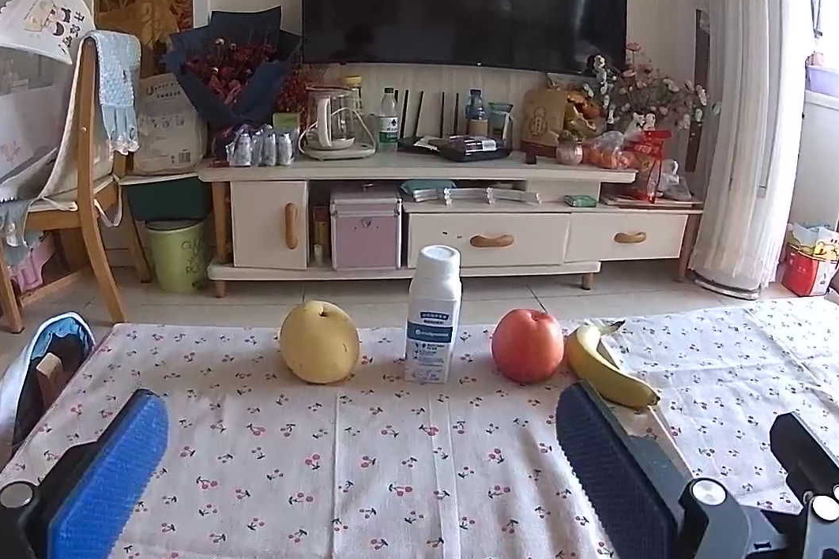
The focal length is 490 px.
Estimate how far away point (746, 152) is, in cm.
131.0
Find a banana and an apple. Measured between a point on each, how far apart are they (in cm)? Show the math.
Banana: at (585, 358), depth ≈ 45.6 cm
Apple: at (317, 332), depth ≈ 45.3 cm
Gap across the image ≈ 27.5 cm
Depth gap = 45.6 - 45.3 = 0.3 cm
Distance = √(gap across the image² + depth gap²) = √(27.5² + 0.3²) = 27.5 cm
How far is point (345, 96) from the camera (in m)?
1.515
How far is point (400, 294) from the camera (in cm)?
160.2
